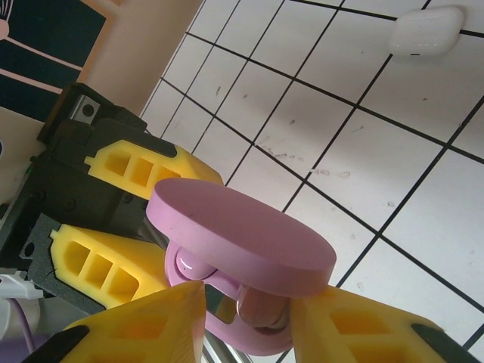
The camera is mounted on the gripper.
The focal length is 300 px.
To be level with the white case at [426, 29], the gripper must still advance 0.25 meters.
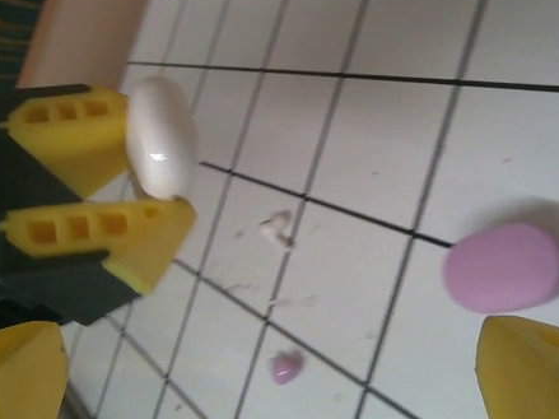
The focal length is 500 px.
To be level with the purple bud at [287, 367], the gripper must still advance 0.19 meters.
